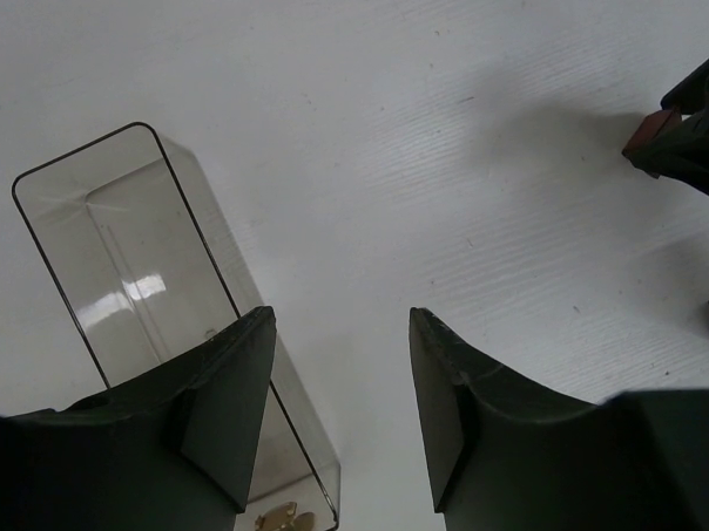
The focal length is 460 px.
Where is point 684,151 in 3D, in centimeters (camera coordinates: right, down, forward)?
(16.0, -5.5, 21.9)

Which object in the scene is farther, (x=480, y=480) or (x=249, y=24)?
(x=249, y=24)

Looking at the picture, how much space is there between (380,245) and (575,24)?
18.0 centimetres

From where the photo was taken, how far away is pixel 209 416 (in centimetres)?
8.6

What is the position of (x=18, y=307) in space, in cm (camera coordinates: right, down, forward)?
(-21.0, 2.6, 28.4)

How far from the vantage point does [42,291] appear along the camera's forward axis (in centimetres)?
28.4

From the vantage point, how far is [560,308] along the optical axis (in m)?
0.29

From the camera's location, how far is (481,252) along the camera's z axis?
0.933 ft

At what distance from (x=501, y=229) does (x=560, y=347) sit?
0.08 meters

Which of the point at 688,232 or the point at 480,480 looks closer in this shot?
the point at 480,480

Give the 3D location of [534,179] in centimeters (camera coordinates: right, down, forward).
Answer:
(11.1, -5.3, 28.2)

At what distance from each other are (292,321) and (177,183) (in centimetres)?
10.5

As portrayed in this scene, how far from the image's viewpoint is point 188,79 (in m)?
0.28

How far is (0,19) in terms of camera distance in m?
0.27

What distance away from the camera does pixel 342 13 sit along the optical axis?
27.5cm

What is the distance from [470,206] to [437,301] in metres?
0.06

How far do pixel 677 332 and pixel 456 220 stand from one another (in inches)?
6.29

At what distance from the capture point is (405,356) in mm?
287

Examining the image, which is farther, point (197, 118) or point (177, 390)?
point (197, 118)

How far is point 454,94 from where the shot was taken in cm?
27.9

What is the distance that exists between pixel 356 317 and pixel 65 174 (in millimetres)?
179
